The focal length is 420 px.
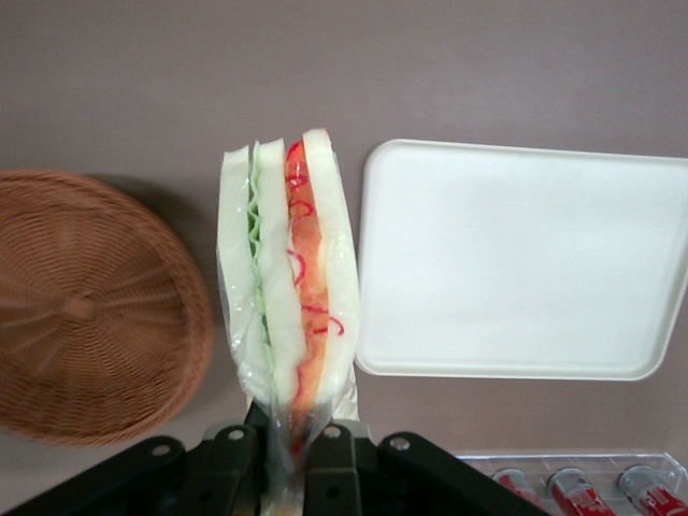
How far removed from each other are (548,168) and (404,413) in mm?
329

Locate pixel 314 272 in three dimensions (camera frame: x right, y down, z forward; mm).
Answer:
(-10, 3, 127)

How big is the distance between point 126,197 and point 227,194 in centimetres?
29.1

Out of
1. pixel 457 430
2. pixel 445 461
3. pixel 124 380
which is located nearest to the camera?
pixel 445 461

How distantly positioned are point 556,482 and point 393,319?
0.978 feet

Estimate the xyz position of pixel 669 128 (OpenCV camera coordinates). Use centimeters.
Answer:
(33.1, -13.9, 42.6)

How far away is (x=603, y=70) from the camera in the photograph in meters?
0.408

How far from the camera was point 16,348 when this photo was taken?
1.498 ft

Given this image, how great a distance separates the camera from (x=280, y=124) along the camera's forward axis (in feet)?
1.350

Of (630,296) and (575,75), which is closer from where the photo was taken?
(575,75)

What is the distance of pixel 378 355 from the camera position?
1.604 ft

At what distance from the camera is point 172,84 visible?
1.301 feet

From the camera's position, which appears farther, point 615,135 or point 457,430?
point 457,430

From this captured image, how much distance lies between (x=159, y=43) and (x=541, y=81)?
14.48 inches

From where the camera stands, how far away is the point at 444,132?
420 millimetres

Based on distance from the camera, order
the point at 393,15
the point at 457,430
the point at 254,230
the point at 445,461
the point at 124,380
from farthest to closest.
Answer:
the point at 457,430 > the point at 124,380 > the point at 393,15 > the point at 254,230 > the point at 445,461

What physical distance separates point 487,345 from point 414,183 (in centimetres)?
21.3

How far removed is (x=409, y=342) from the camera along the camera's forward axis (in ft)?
1.595

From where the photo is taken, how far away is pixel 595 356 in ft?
1.648

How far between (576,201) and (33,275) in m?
0.579

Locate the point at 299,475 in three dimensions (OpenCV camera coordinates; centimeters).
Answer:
(-1.4, 6.1, 11.9)

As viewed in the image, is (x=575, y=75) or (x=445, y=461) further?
(x=575, y=75)

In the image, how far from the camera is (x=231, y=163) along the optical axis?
139 millimetres
